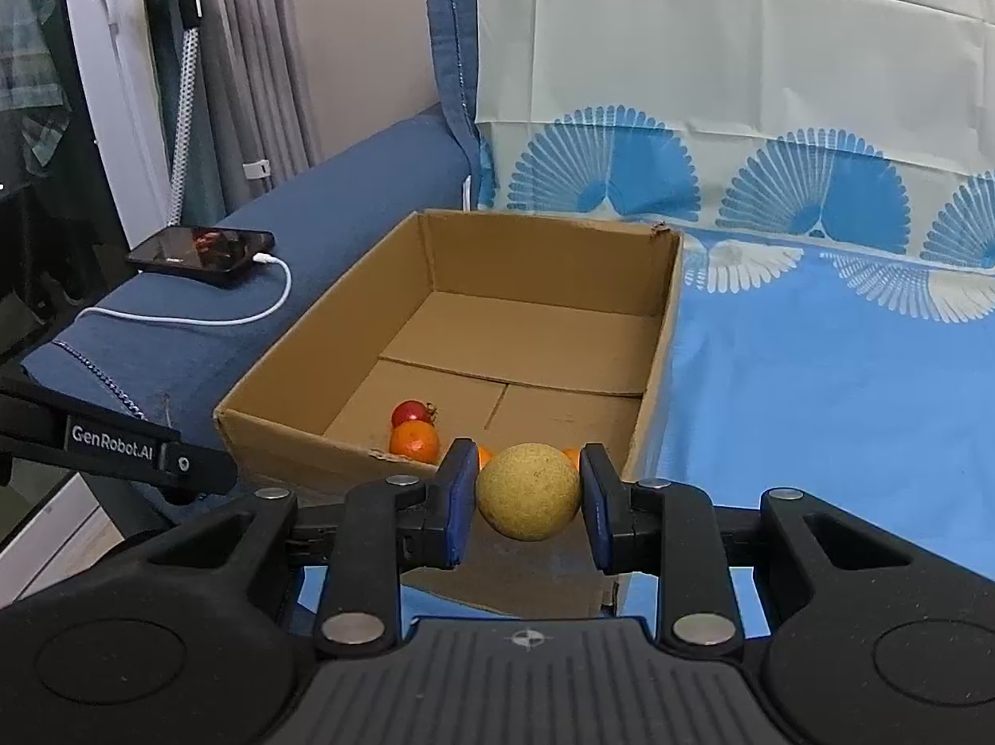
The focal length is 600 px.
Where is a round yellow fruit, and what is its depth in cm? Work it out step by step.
Pixel: (529, 490)
Edge pixels: (528, 442), (528, 542)
Apparent size = 542 − 442 = 100 px
Actual size ≈ 2.3 cm
Depth = focal length × actual size / apparent size = 600 × 2.3 / 100 = 13.8 cm
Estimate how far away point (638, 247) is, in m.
0.57
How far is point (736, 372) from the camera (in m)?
0.56
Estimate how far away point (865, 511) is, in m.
0.40
